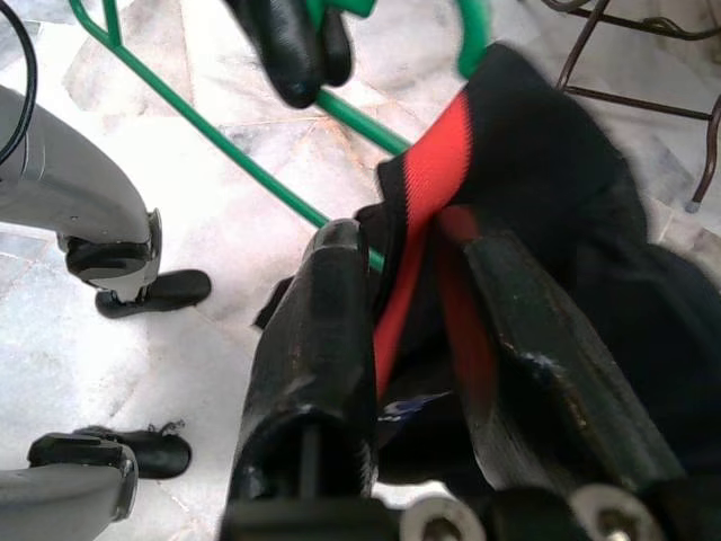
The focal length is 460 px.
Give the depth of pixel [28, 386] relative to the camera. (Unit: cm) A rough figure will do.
72
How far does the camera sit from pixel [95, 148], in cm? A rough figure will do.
38
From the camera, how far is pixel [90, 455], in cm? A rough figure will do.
45
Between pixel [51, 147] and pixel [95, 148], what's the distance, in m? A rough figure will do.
0.06
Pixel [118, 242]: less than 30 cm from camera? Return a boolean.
False
